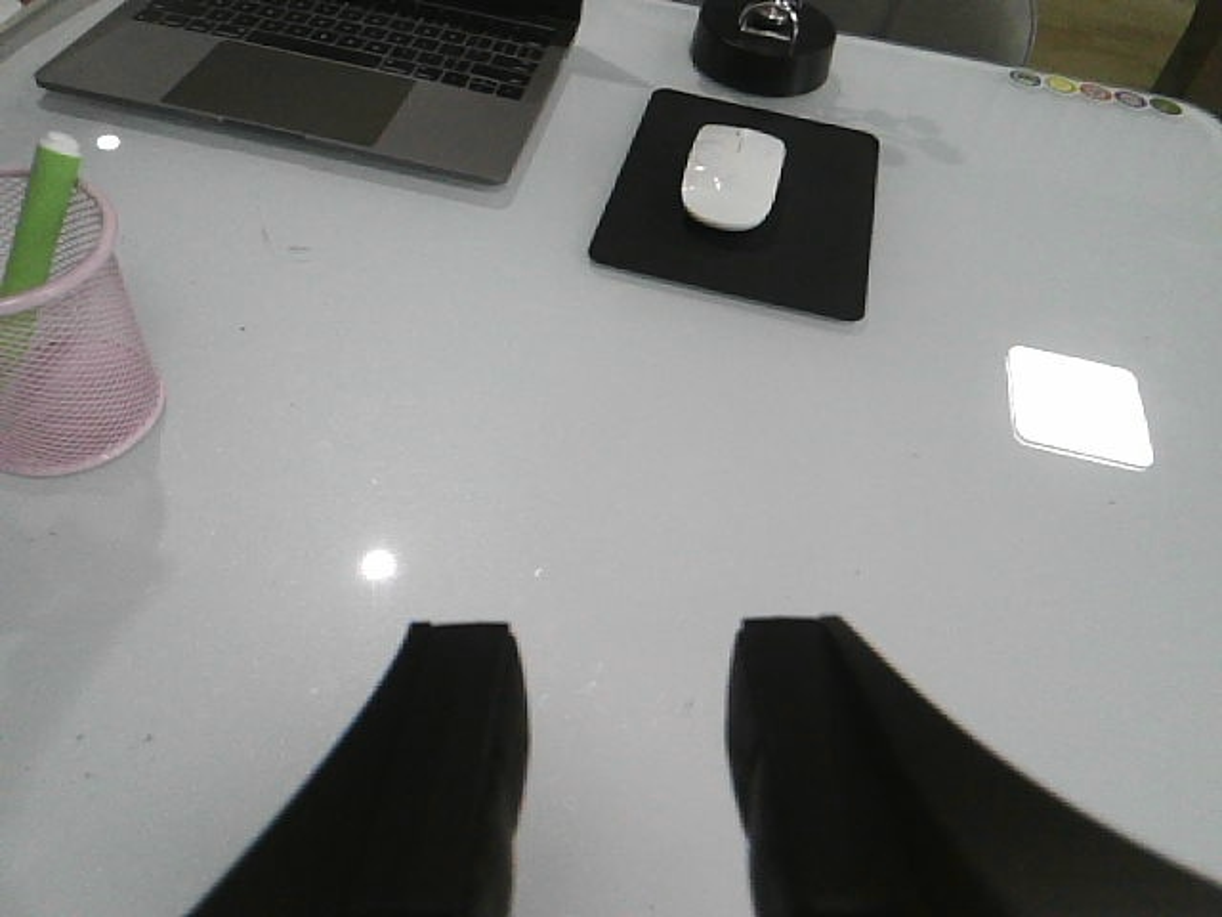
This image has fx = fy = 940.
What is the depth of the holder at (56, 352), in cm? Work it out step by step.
Real size ~ 12.1 cm
Edge pixels: (82, 184), (82, 470)
Size in the image = 470 - 184 = 286 px
Depth = focal length * real size / size in the image = 940 * 12.1 / 286 = 39.8 cm
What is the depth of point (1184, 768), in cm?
38.0
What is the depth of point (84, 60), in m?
0.606
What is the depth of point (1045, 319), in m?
0.558
